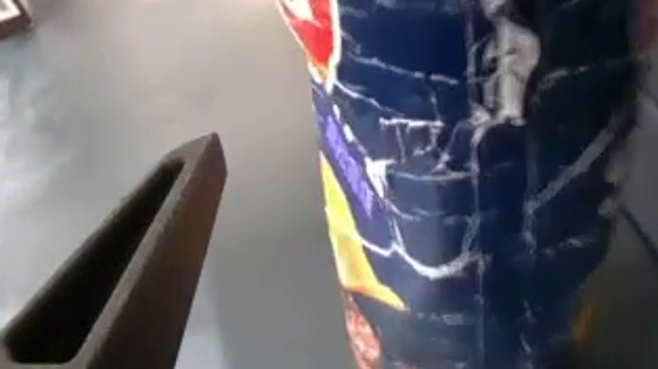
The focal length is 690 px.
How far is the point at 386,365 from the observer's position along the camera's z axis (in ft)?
0.49

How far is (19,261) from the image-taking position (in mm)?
287

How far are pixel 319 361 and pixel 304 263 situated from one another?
4.1 centimetres

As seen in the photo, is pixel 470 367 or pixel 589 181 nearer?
pixel 589 181

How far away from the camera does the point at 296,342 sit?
24.2cm

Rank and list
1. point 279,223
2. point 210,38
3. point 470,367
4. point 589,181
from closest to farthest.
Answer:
point 589,181
point 470,367
point 279,223
point 210,38

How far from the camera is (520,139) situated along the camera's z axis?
89 mm

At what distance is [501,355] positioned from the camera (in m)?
0.13

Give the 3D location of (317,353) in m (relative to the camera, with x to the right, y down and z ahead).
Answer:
(-0.003, 0.058, 0.237)

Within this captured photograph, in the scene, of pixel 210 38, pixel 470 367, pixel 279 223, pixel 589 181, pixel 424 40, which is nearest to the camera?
pixel 424 40

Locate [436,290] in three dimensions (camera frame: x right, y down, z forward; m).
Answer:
(0.019, 0.018, 0.117)

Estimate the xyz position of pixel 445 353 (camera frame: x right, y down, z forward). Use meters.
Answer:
(0.023, 0.033, 0.132)

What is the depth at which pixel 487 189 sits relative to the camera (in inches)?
3.81

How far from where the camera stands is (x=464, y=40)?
78 mm

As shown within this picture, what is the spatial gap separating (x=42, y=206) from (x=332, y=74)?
24.3 centimetres

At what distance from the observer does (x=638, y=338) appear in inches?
8.31

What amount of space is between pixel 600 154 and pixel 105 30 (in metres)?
0.33

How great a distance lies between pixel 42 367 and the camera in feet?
0.27

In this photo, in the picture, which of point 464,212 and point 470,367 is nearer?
point 464,212

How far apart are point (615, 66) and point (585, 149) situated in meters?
0.01

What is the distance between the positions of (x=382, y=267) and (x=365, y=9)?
2.13 inches

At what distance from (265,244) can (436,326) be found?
15.3 centimetres

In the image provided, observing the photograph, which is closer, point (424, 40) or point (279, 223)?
point (424, 40)
